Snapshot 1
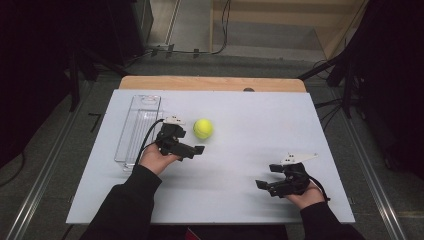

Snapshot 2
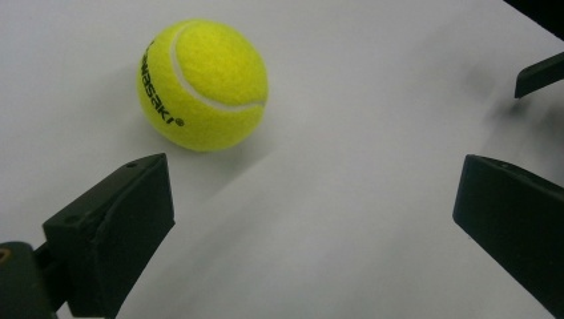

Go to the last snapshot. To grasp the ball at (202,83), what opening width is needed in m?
approx. 0.060 m
